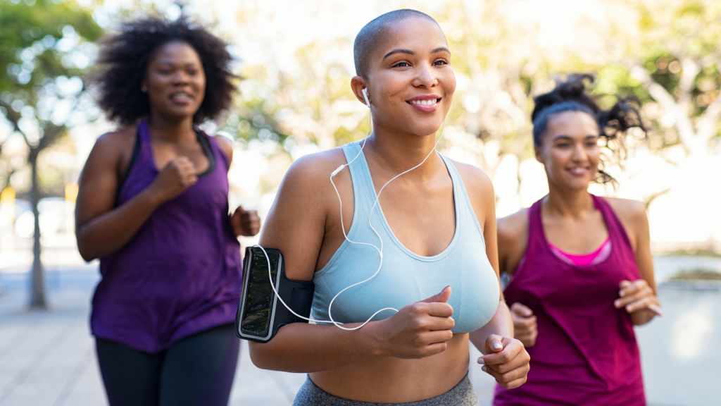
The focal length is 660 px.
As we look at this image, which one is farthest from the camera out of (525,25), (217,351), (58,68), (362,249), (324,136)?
(324,136)

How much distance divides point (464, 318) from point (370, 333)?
0.32m

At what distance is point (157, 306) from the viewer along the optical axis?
8.55 feet

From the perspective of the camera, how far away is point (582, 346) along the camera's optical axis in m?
2.80

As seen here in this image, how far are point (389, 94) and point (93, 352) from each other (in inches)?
270

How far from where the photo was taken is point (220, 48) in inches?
139

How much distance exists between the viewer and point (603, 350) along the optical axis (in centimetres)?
280

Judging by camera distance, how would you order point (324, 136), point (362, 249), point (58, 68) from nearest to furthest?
point (362, 249), point (58, 68), point (324, 136)

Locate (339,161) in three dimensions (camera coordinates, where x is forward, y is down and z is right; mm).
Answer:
(1800, -115, -57)

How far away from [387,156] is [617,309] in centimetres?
158

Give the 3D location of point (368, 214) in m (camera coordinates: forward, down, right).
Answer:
(1.72, 0.03, 0.02)

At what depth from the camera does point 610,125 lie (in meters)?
3.53

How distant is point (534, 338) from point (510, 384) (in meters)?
1.10

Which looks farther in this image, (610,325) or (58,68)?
(58,68)

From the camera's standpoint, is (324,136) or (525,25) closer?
(525,25)

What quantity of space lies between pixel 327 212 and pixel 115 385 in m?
1.40

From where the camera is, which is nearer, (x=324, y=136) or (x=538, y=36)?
(x=538, y=36)

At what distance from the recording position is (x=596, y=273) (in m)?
2.81

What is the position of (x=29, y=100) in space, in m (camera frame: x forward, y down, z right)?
(9.94, -1.55, -5.01)

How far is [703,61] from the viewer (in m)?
12.1

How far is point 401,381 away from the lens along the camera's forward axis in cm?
175

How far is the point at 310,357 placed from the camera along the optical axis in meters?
1.65

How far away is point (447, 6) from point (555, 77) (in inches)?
344
